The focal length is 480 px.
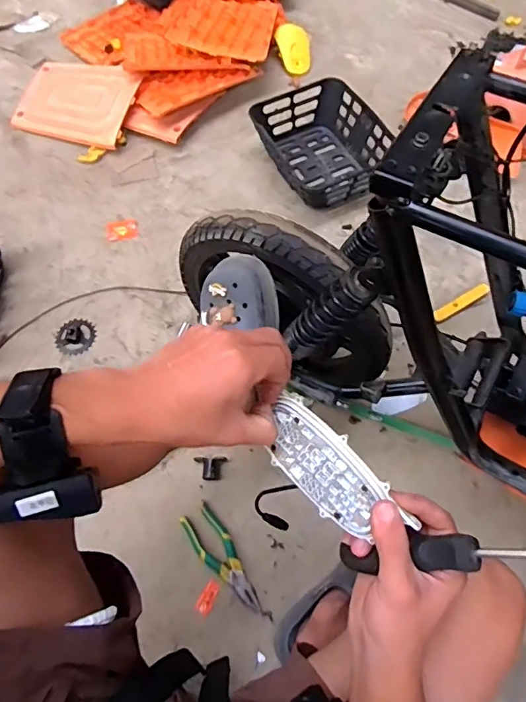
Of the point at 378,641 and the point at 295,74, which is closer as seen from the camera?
the point at 378,641

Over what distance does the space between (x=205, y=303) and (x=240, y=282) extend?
6.8 centimetres

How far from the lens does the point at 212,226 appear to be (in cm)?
70.8

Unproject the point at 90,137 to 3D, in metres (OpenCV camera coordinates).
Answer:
(-0.460, -0.568, 1.286)

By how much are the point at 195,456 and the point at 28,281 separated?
0.581 meters

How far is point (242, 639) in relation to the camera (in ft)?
2.584

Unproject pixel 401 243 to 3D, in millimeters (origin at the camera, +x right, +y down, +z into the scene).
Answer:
(121, -94, 423)

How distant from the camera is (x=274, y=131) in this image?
1.277 m

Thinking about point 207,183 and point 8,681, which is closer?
point 8,681

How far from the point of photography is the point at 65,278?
1.128 meters

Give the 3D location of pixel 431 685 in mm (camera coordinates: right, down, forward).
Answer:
(134, 266, 385)

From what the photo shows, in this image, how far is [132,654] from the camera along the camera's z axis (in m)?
0.451

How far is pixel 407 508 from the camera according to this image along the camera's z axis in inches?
13.69

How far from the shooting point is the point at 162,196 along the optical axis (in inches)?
47.76

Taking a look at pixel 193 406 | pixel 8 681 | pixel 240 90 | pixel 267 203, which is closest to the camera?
pixel 193 406

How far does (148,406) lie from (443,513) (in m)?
0.223

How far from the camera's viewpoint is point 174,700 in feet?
1.495

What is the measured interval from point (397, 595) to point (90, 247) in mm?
1042

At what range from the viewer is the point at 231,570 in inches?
32.60

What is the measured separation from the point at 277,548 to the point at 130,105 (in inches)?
45.59

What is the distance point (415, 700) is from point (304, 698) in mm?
81

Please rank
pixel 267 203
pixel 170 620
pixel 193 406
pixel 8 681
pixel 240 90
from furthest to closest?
pixel 240 90
pixel 267 203
pixel 170 620
pixel 8 681
pixel 193 406

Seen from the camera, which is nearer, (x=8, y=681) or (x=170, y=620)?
(x=8, y=681)
